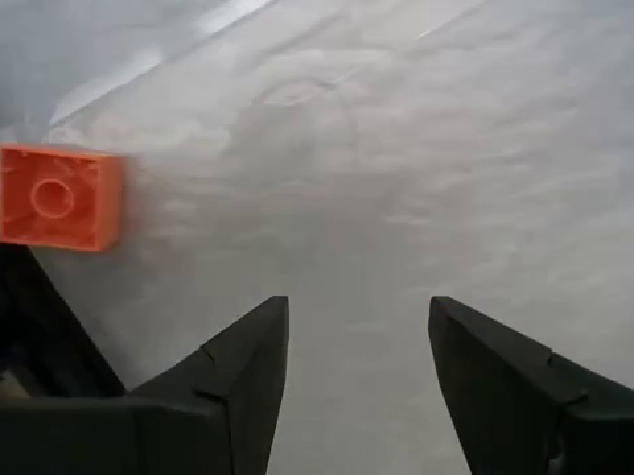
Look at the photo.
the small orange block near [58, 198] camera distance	0.139 m
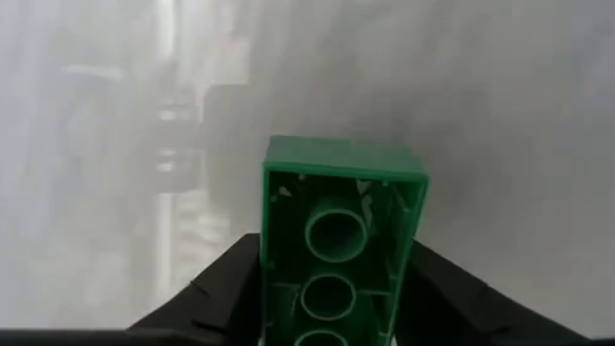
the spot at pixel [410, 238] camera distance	0.080 m
